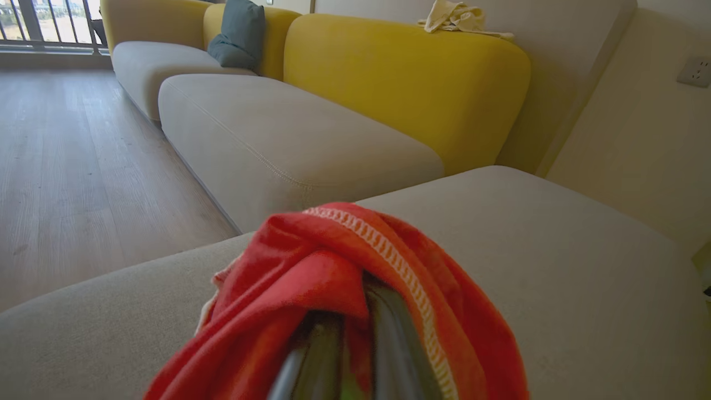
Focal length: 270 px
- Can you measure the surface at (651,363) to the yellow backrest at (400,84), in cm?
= 83.0
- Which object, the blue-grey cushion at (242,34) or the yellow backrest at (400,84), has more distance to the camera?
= blue-grey cushion
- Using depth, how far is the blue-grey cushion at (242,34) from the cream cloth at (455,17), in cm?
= 101.6
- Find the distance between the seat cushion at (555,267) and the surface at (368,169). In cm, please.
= 36.9
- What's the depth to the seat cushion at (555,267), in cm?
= 38.5
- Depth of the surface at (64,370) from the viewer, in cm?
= 18.7
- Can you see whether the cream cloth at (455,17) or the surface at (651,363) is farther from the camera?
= cream cloth at (455,17)
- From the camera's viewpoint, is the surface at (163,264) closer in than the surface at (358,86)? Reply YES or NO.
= YES
